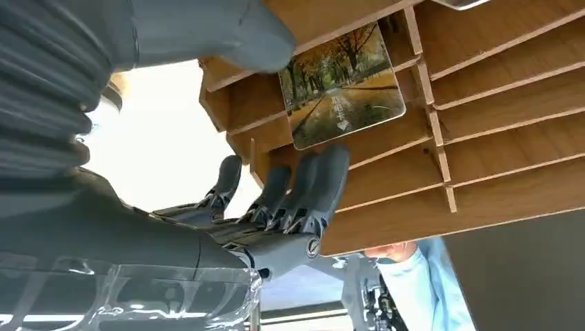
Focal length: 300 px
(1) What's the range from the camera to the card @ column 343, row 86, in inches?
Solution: The camera is 5.7 in from the card @ column 343, row 86.
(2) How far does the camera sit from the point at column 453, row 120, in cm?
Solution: It's about 15.9 cm away.
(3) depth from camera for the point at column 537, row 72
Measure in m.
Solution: I'd estimate 0.129 m.
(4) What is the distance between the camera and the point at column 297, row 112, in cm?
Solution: Around 15.1 cm.
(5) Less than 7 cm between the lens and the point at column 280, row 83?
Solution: No
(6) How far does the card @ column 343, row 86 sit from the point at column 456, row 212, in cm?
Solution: About 11.1 cm.
